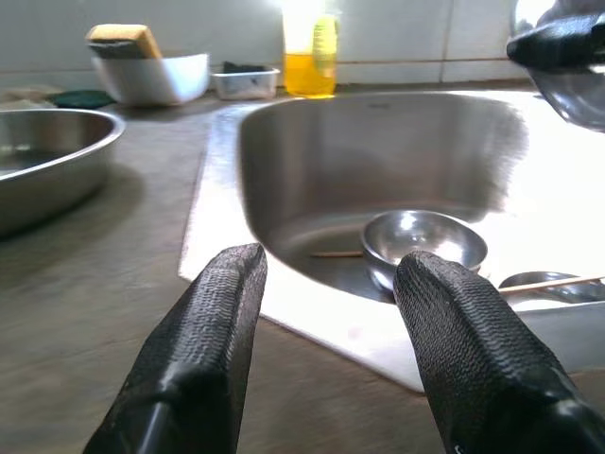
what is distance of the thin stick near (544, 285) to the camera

42.5 centimetres

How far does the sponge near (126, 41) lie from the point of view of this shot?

39.9 centimetres

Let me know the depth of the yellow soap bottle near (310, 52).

48.5 centimetres

